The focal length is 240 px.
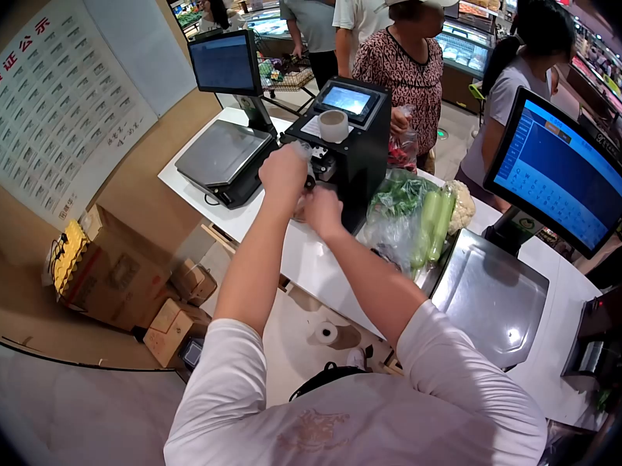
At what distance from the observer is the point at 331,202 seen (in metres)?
0.461

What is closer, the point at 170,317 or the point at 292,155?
the point at 292,155

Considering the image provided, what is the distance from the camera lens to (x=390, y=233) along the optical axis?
26.39 inches

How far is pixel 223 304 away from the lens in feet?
1.082

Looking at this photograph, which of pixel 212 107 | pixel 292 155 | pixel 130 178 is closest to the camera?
pixel 292 155

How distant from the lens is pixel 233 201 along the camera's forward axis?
86.2 centimetres

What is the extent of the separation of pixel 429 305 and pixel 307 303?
4.136 feet

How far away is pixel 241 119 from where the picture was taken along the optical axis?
1067 mm

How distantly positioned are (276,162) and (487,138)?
2.271 ft

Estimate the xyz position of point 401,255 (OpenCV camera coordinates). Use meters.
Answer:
(0.253, 0.064, 0.633)

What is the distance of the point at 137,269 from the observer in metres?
0.951

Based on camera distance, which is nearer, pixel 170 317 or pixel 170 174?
pixel 170 174

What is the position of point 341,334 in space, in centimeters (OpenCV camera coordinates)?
(18.3, 59.6, 131.1)

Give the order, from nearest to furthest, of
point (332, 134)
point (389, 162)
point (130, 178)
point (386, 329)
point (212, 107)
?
point (386, 329)
point (332, 134)
point (389, 162)
point (130, 178)
point (212, 107)

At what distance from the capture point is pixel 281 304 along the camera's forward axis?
5.095 feet

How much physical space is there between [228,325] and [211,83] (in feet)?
4.232

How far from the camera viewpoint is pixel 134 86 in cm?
76.4

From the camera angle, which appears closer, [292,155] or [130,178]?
[292,155]

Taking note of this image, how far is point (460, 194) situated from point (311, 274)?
53.6 centimetres

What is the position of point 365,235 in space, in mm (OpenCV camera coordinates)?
(168, 8, 731)

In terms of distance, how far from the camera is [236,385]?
0.774ft

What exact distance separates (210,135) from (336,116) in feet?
2.267

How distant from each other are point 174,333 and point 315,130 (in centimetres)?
132.4
